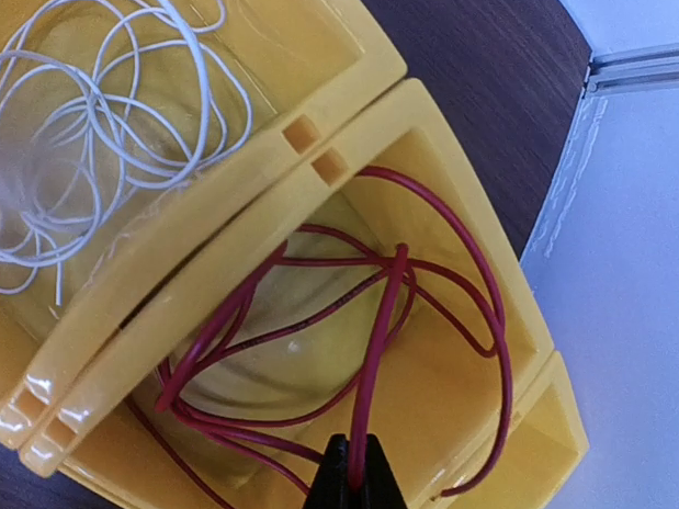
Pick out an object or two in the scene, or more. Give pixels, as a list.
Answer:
- white cable (100,135)

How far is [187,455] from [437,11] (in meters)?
0.268

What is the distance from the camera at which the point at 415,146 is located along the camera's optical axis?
0.093 meters

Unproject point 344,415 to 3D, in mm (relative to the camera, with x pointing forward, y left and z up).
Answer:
(171, -2, -78)

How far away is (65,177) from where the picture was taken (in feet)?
0.373

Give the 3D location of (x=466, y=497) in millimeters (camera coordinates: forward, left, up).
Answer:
(200, -83, -161)

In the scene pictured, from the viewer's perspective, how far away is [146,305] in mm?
70

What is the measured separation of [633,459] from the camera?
150 mm

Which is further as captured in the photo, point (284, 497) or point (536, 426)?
point (536, 426)

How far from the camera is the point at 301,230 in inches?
6.22

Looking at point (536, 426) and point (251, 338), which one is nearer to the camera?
point (251, 338)

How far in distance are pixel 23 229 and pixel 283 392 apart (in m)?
0.136

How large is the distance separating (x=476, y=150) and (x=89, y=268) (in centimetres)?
20.2

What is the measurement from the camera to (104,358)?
65mm

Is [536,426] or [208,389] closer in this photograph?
[208,389]

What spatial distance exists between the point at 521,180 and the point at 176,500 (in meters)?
0.256

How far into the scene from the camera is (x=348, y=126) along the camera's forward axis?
81 mm

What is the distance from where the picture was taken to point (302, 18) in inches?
3.22
